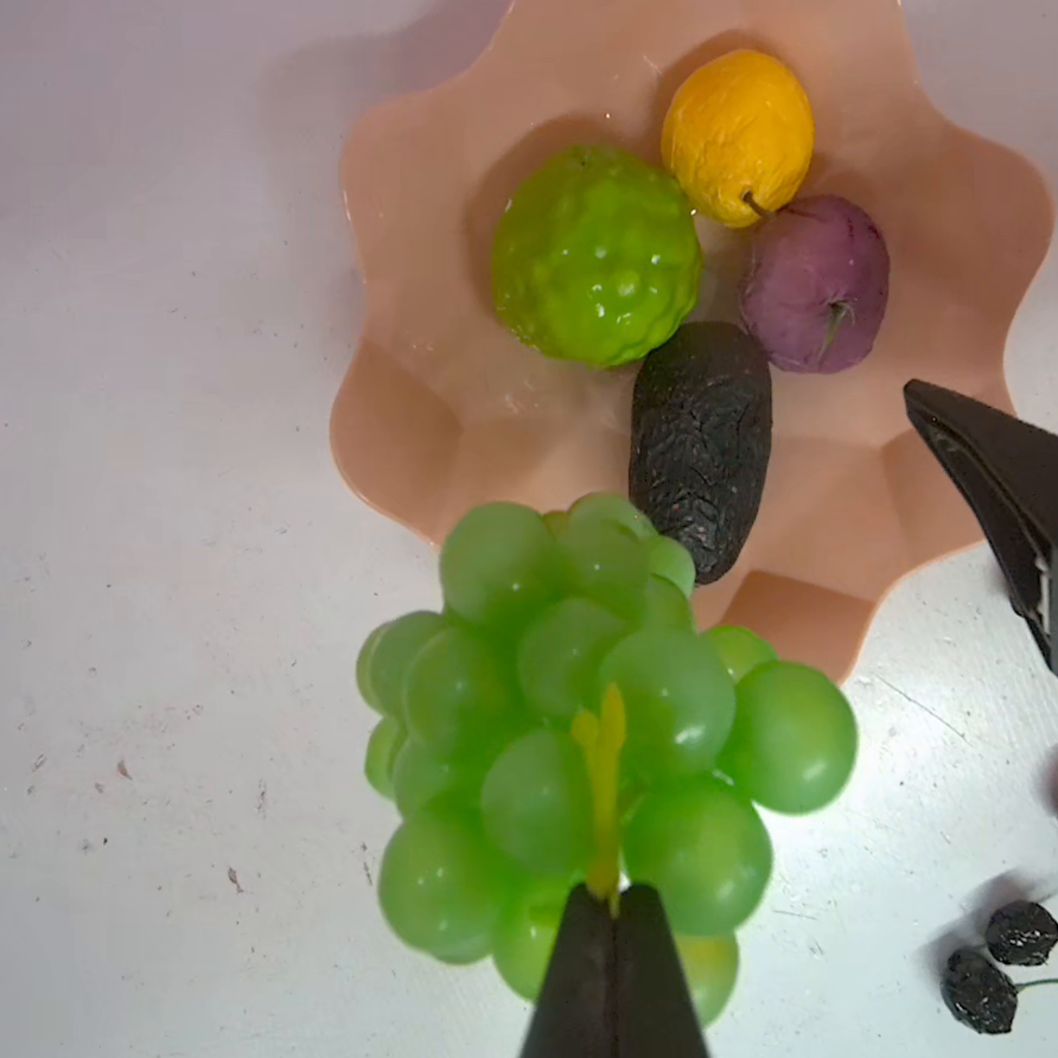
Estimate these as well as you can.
Q1. Can I get the width of the avocado near (x=707, y=386)? Reply in plain English.
A1. 49 millimetres wide.

Q2. Please determine how far apart the fruit bowl near (x=470, y=420) and the avocado near (x=707, y=386) are. Reply in plain English.
A2. Around 94 millimetres.

Q3. What's the distance from my viewpoint to the fruit bowl near (x=470, y=420)? Reply in plain English.
A3. I'd estimate 311 millimetres.

Q4. Compute the real length of the avocado near (x=707, y=386). Reply in plain English.
A4. My estimate is 81 millimetres.

